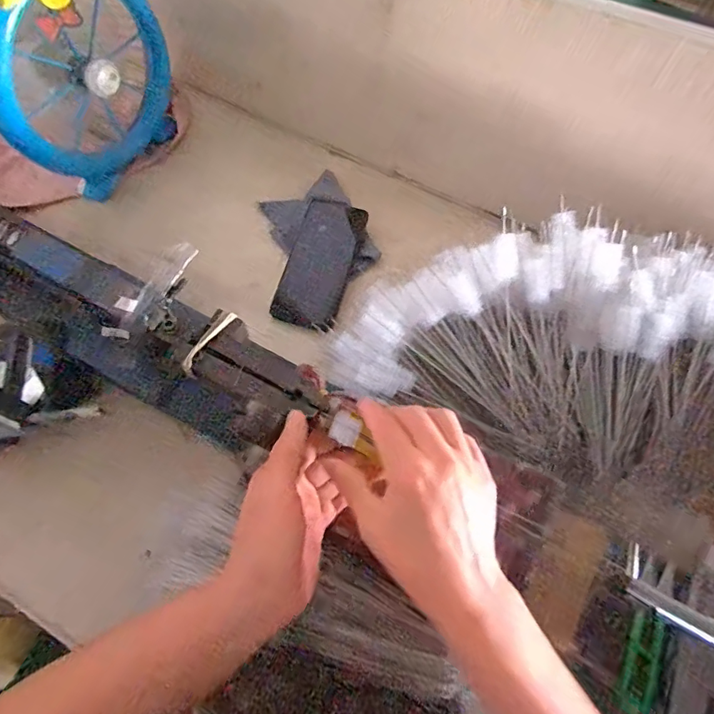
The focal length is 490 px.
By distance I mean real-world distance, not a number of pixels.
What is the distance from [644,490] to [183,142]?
694 mm

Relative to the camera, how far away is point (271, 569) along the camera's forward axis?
312 mm

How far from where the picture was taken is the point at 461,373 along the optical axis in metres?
0.477

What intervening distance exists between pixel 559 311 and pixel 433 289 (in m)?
0.116

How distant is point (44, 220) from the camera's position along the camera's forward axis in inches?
23.58

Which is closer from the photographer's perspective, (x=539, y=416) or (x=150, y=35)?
(x=539, y=416)

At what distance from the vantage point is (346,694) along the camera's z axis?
0.420 m

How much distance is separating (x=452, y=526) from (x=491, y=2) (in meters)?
0.443

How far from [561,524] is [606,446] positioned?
9.4cm

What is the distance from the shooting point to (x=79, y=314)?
0.471m

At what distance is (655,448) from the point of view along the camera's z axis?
0.485m

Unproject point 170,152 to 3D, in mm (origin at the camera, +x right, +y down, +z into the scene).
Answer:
(-265, -293, 657)

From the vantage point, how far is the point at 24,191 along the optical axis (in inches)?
25.00

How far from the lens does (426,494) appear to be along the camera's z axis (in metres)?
0.295

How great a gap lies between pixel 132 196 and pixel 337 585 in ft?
1.790

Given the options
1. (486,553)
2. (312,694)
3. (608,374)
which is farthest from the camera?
(608,374)

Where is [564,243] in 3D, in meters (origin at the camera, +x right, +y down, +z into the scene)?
(0.178, -0.100, 0.412)

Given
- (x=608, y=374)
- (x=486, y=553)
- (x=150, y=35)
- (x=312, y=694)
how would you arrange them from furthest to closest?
(x=150, y=35) > (x=608, y=374) > (x=312, y=694) > (x=486, y=553)

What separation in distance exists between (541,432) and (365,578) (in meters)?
0.208

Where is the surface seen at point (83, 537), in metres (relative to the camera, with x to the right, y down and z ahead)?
(-0.266, 0.170, 0.495)

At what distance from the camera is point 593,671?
41.4 centimetres

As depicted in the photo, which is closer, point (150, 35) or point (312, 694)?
point (312, 694)
